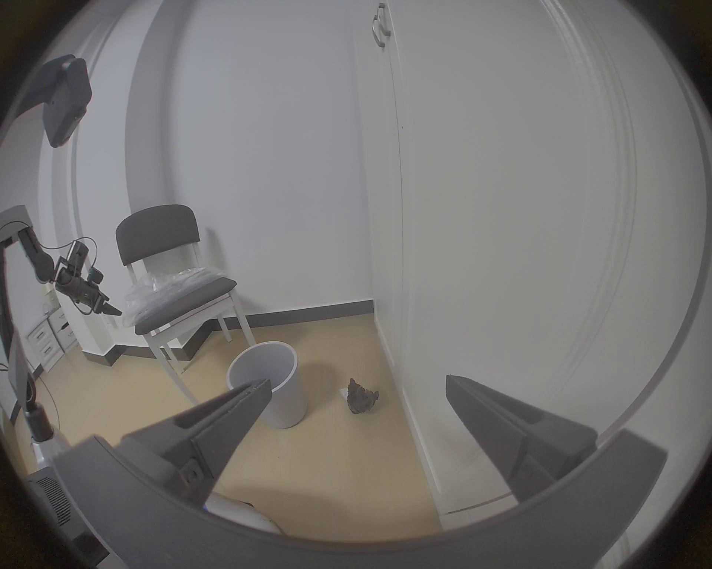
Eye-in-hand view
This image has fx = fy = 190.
* **camera-to-point (274, 259) distance (inches):** 38.1
* **distance camera to point (321, 313) (inches):** 44.3
* **point (450, 319) depth (inches):** 9.8
* **depth reading for point (189, 226) (inches):** 27.7
* **point (288, 411) depth (inches):** 20.0
* **closer to camera (point (392, 173) vs point (297, 349)):** point (392, 173)
